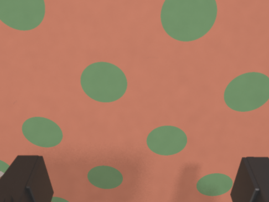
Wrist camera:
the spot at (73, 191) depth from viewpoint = 190 millimetres
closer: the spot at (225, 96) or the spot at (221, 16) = the spot at (221, 16)
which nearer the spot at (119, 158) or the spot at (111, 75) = the spot at (111, 75)
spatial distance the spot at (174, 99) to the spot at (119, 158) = 55 millimetres
